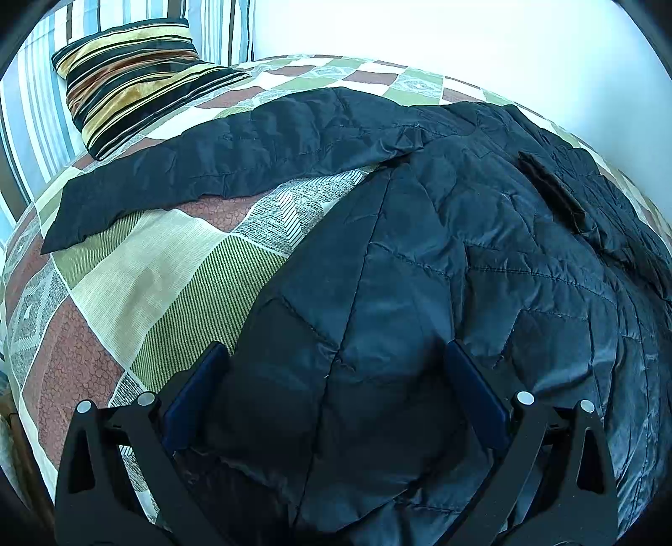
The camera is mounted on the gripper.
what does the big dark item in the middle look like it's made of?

Shiny quilted synthetic fabric, maybe nylon

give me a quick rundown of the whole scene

A dark quilted jacket is spread over a patchwork-style cover on what looks like a bed, with one sleeve stretched out to the left. A striped cushion sits at the back left near blue and white striped fabric, with a plain pale wall behind. Two black gripper fingers with dark blue pads reach in from the bottom, over the jacket.

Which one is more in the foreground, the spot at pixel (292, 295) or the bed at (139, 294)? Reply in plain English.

In this photo, of the spot at pixel (292, 295) and the bed at (139, 294), the one closer to the camera is the spot at pixel (292, 295).

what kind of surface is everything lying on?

It looks like a bed with a patchwork-patterned cover in green, brown and cream.

